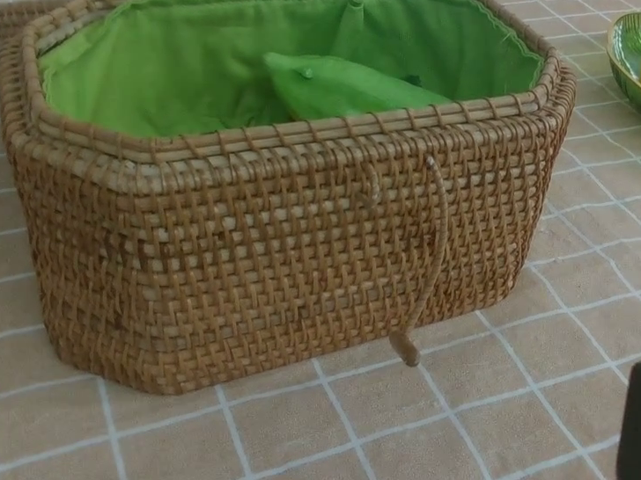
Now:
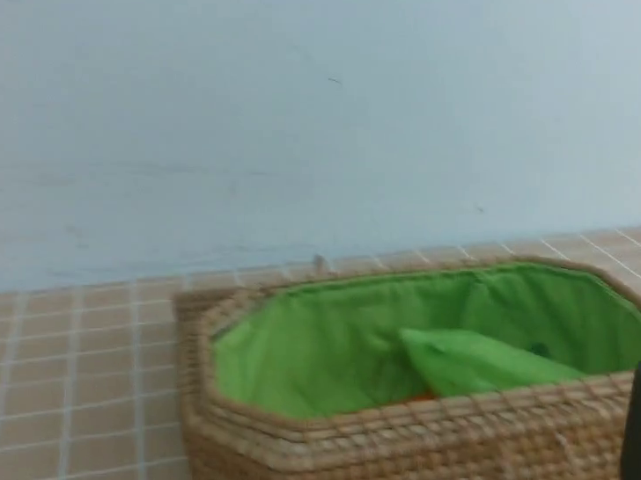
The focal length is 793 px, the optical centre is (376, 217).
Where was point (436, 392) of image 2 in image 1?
[301, 119]
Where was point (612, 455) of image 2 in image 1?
[477, 177]
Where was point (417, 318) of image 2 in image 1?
[283, 43]
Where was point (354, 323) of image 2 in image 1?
[210, 45]
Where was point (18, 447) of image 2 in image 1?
out of view
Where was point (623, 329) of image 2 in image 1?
[500, 58]
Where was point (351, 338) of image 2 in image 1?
[206, 61]
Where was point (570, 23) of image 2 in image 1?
out of view
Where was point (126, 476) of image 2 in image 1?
out of view
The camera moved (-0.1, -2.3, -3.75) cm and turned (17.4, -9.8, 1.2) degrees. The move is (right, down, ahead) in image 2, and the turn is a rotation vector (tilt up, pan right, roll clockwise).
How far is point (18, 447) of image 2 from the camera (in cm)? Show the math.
Match in image 1: out of view, so can't triangulate
Estimated depth ≈ 52.4 cm
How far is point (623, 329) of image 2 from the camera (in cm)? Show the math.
Match in image 1: (500, 58)
Lens distortion: small
Without the rotation = (500, 58) rotated by (-17.4, 9.8, -1.2) degrees = (641, 296)
Shift in y = 296 - 329 = -33 px
Pixels from centre = 296 - 217 = 79 px
Depth = (focal length × move down - pixels from centre × move ahead) / shift = (793 × (-2.3) - 79 × (-3.75)) / (-33) = (-1823.9 - (-296.25)) / (-33) = -1527.65 / (-33) = 46.3 cm
